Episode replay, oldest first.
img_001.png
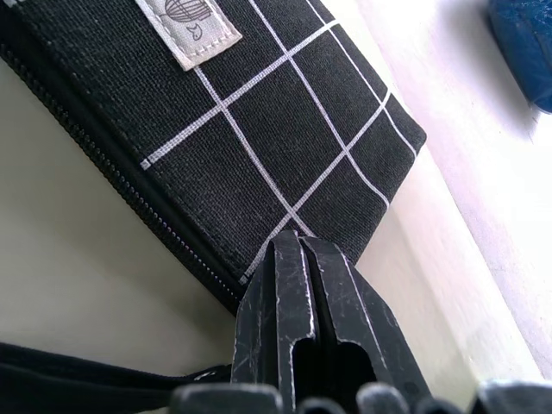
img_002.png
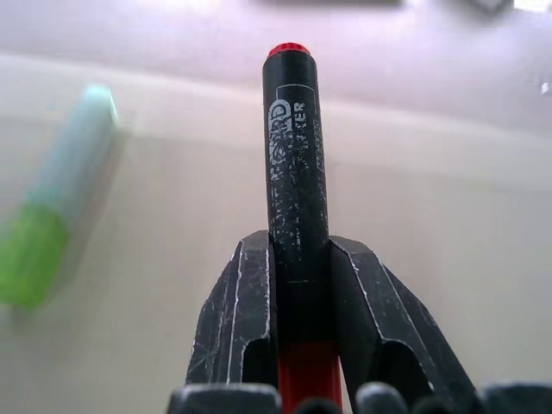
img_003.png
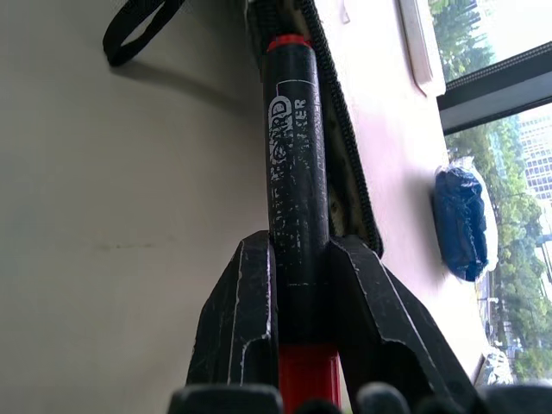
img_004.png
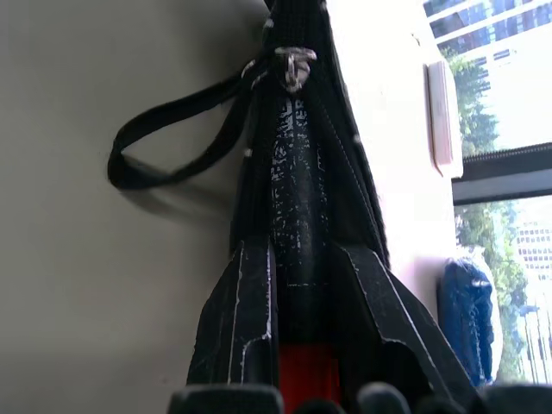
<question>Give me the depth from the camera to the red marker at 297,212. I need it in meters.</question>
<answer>Approx. 0.10 meters.</answer>
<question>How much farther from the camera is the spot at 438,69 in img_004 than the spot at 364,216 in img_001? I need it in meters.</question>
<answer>0.36 meters.</answer>
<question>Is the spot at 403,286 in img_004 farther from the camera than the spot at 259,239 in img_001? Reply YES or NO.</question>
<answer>NO.</answer>
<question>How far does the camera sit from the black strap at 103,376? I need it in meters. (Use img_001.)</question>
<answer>Approx. 0.08 meters.</answer>
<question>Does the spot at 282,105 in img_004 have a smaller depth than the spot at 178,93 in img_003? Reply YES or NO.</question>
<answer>YES.</answer>
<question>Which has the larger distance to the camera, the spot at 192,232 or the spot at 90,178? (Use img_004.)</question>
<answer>The spot at 192,232.</answer>
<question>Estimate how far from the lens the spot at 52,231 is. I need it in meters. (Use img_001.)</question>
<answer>Approx. 0.08 meters.</answer>
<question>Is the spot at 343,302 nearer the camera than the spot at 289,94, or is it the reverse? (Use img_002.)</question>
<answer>The spot at 343,302.</answer>
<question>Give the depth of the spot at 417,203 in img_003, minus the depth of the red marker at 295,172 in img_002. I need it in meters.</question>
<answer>0.28 meters.</answer>
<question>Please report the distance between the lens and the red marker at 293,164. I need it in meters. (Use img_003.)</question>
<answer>Approx. 0.09 meters.</answer>
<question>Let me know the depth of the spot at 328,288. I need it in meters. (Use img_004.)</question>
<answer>Approx. 0.09 meters.</answer>
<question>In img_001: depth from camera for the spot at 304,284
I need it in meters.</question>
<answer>Approx. 0.07 meters.</answer>
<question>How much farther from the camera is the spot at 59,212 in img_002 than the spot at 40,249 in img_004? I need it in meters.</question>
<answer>0.05 meters.</answer>
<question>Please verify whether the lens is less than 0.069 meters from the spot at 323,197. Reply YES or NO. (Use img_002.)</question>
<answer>NO.</answer>
